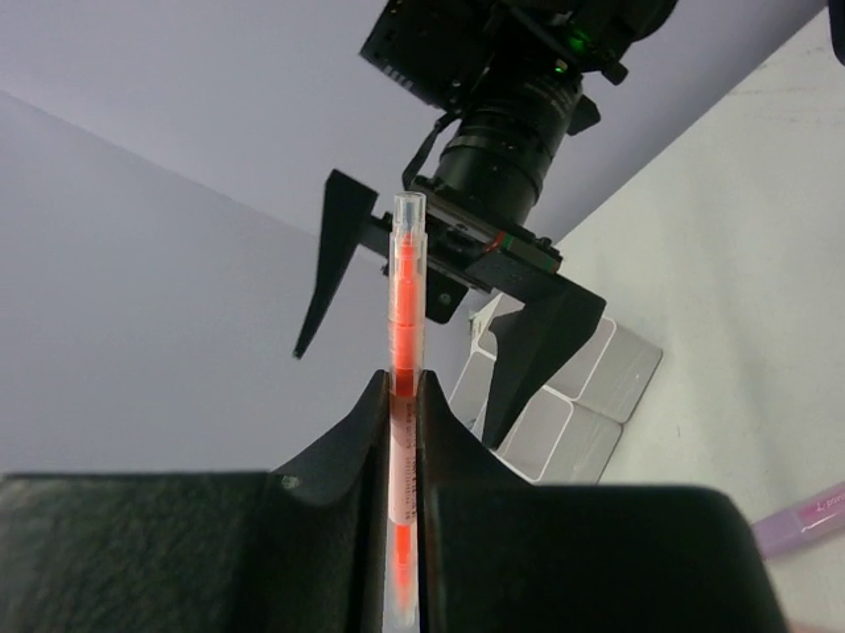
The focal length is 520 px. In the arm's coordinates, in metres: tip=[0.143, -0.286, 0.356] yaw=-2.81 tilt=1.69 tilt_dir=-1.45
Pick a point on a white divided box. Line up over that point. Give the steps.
White divided box: at (605, 379)
Where the gripper would land: right of the picture
Error right in the picture ≈ -0.119 m
Error up in the picture ≈ 0.291 m
Picture right, in the arm's axes = (cos(yaw), sin(yaw)) = (cos(-2.81), sin(-2.81)) = (-0.946, -0.326)
Picture up, in the arm's axes = (-sin(yaw), cos(yaw)) = (0.326, -0.946)
Move = error right · picture right + error up · picture up = -0.119 · (-0.946, -0.326) + 0.291 · (0.326, -0.946) = (0.207, -0.236) m
Goal = tip + move = (0.143, -0.286) + (0.207, -0.236) = (0.350, -0.522) m
Length of the move = √(0.207² + (-0.236)²) = 0.314 m
Already lined up (within 0.02 m)? 0.314 ≥ 0.02, so no
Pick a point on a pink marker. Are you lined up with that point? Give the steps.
Pink marker: at (811, 520)
Where the gripper would land: right of the picture
Error right in the picture ≈ -0.044 m
Error up in the picture ≈ 0.098 m
Picture right, in the arm's axes = (cos(yaw), sin(yaw)) = (cos(-2.81), sin(-2.81)) = (-0.946, -0.326)
Picture up, in the arm's axes = (-sin(yaw), cos(yaw)) = (0.326, -0.946)
Move = error right · picture right + error up · picture up = -0.044 · (-0.946, -0.326) + 0.098 · (0.326, -0.946) = (0.074, -0.078) m
Goal = tip + move = (0.143, -0.286) + (0.074, -0.078) = (0.217, -0.364) m
Length of the move = √(0.074² + (-0.078)²) = 0.108 m
Lined up (within 0.02 m)? 0.108 ≥ 0.02, so no
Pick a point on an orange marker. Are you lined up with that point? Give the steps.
Orange marker: at (409, 218)
Where the gripper would land: right of the picture
Error right in the picture ≈ 0.047 m (measured parallel to the ground, though from here the point appears left of the landing spot)
Error up in the picture ≈ 0.011 m
Picture right, in the arm's axes = (cos(yaw), sin(yaw)) = (cos(-2.81), sin(-2.81)) = (-0.946, -0.326)
Picture up, in the arm's axes = (-sin(yaw), cos(yaw)) = (0.326, -0.946)
Move = error right · picture right + error up · picture up = 0.047 · (-0.946, -0.326) + 0.011 · (0.326, -0.946) = (-0.041, -0.026) m
Goal = tip + move = (0.143, -0.286) + (-0.041, -0.026) = (0.102, -0.312) m
Length of the move = √((-0.041)² + (-0.026)²) = 0.049 m
Lined up (within 0.02 m)? 0.049 ≥ 0.02, so no
